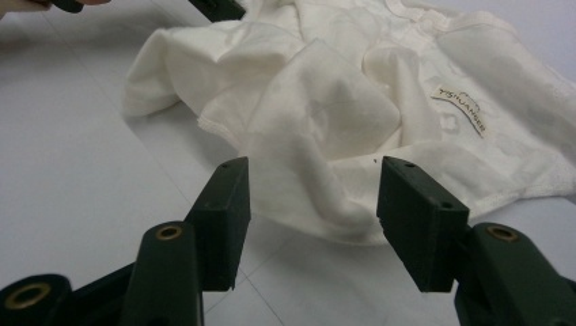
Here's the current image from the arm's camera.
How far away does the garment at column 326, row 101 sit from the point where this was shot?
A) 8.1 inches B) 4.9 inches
B) 4.9 inches
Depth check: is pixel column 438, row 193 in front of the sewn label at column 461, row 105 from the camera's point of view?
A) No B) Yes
B) Yes
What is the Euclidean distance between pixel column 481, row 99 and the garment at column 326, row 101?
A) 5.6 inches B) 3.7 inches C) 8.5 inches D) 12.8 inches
A) 5.6 inches
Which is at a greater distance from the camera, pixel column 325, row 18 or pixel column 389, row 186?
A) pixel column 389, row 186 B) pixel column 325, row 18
B) pixel column 325, row 18
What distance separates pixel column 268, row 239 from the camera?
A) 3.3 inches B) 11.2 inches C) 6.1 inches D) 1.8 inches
C) 6.1 inches
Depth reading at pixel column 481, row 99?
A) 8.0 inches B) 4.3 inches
A) 8.0 inches
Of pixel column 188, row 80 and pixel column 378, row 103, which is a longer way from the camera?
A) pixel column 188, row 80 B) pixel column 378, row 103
A) pixel column 188, row 80
